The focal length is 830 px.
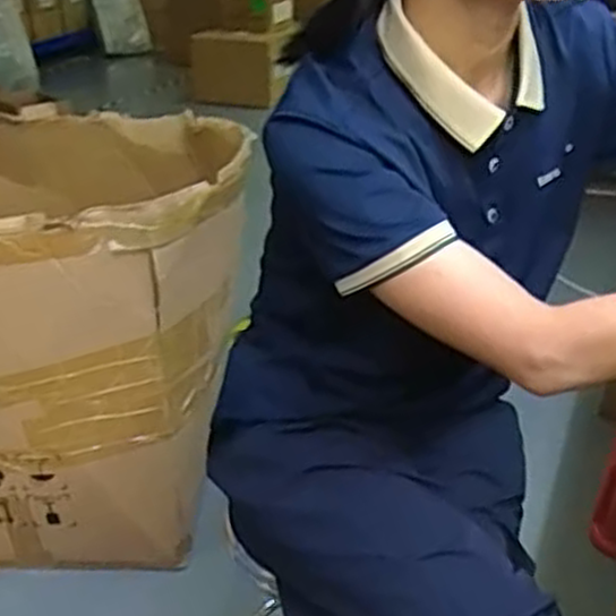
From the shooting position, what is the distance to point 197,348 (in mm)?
1374

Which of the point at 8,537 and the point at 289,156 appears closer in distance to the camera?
the point at 289,156

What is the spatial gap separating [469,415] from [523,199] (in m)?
0.250

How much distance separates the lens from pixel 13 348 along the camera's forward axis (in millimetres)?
1205

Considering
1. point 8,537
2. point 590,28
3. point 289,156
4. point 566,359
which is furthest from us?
point 8,537

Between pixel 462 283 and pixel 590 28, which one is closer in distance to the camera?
pixel 462 283

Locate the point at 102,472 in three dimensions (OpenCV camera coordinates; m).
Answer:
(-0.330, 0.266, 1.310)

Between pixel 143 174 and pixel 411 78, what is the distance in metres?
1.167

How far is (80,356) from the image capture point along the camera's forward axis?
1.231 m

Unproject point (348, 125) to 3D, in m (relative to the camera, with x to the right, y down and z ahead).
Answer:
(0.033, -0.147, 0.716)

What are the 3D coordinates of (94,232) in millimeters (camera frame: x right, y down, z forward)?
(-293, -99, 1167)

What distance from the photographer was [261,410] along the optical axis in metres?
0.895

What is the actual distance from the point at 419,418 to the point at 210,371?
1.940 ft

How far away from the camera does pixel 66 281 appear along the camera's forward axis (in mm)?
1178

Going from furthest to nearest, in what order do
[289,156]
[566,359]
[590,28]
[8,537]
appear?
[8,537], [590,28], [289,156], [566,359]

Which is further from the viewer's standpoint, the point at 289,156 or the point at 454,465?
the point at 454,465

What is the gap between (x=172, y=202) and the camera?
1252 mm

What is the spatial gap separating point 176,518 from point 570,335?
0.895 meters

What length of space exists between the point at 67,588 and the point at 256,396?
0.704m

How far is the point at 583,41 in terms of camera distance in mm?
826

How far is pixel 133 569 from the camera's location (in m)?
1.403

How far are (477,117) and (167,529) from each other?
910 mm

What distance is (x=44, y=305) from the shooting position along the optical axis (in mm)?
1189
